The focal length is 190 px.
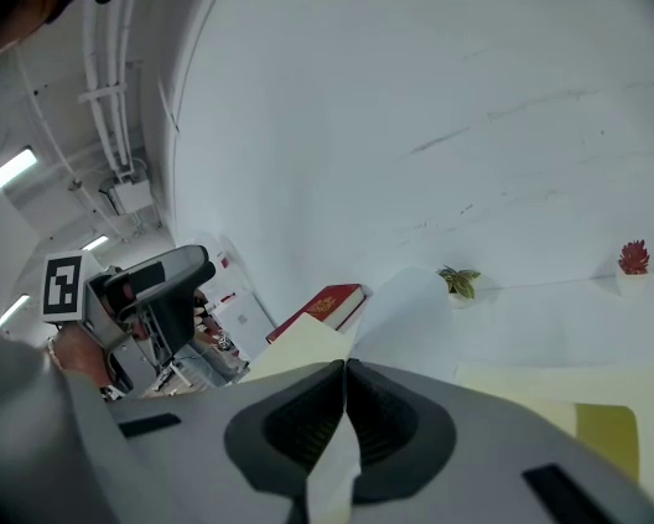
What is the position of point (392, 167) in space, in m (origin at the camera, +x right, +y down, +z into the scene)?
(0.123, -0.185, 0.328)

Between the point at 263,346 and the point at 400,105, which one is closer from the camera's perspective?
the point at 400,105

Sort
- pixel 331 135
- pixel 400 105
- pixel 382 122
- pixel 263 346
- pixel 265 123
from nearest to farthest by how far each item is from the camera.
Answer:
pixel 400 105, pixel 382 122, pixel 331 135, pixel 265 123, pixel 263 346

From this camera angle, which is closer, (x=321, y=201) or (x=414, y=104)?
(x=414, y=104)

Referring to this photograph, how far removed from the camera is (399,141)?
294 mm

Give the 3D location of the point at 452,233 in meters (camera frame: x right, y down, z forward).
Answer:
(0.238, -0.056, 0.306)

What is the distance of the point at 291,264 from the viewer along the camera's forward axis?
0.733 metres

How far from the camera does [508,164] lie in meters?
0.192

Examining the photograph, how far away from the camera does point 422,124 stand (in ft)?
0.829

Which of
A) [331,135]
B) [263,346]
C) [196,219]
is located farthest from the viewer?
[196,219]

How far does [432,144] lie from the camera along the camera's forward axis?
25.9 centimetres

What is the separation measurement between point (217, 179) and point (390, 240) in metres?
0.903

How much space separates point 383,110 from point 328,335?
0.419 m

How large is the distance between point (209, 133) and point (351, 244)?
85.4 centimetres

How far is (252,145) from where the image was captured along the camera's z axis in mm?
560

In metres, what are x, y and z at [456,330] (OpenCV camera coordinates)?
(0.226, 0.121, 0.271)

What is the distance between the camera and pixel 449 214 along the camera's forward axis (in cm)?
29.7

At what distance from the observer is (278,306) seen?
41.50 inches

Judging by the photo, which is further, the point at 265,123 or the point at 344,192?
the point at 265,123

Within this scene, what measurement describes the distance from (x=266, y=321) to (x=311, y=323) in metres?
1.065

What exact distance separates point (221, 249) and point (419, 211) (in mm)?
1144

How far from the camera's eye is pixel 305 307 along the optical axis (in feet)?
1.897

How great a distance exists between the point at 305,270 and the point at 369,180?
1.368 ft
